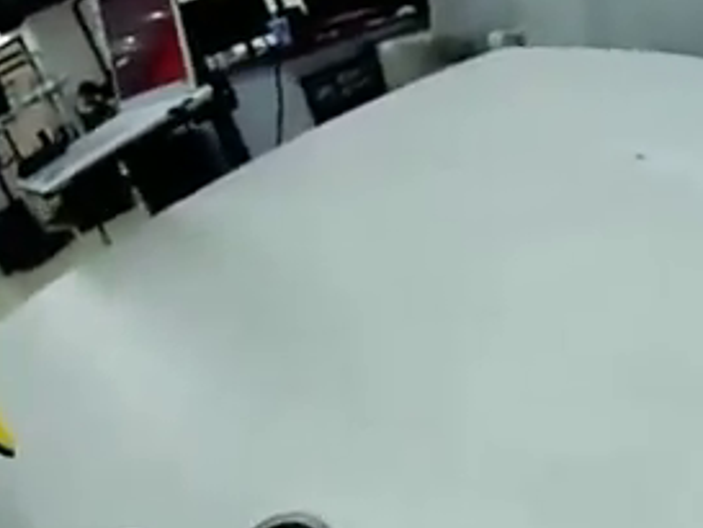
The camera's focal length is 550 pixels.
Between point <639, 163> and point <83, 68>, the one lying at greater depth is point <83, 68>.
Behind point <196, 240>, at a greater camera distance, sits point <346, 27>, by 1.63 m.
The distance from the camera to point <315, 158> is 0.62 m.
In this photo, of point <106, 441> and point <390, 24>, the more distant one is point <390, 24>.
